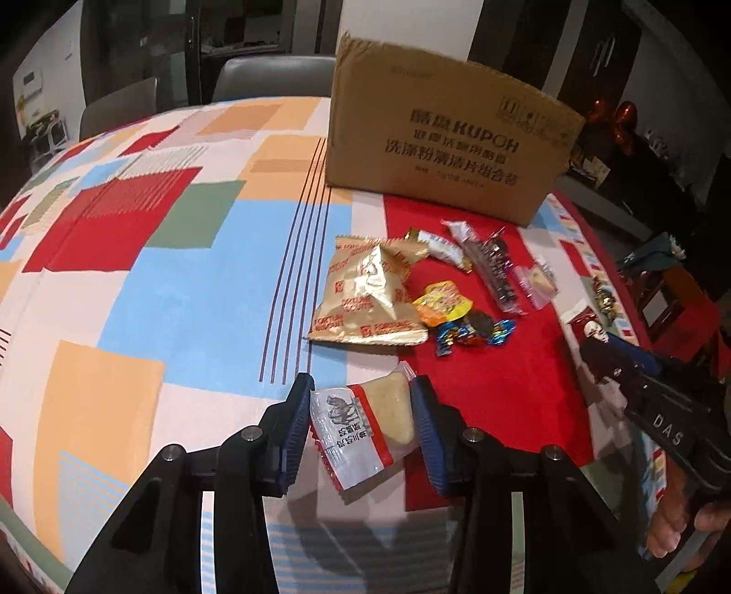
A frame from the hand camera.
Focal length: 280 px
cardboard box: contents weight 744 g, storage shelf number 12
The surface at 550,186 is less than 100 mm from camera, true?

No

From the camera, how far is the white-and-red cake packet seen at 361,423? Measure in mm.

107

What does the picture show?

Black gripper jaws are around a small white-and-red packet on a colourful patchwork-patterned tablecloth, with other wrapped snacks and a cardboard box behind it and a hand holding another black device at the right.

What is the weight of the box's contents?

The contents of the cardboard box weigh 744 g.

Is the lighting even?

No, the tabletop is fairly bright while the background at the right is dark.

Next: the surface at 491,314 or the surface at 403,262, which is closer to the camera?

surface at 403,262

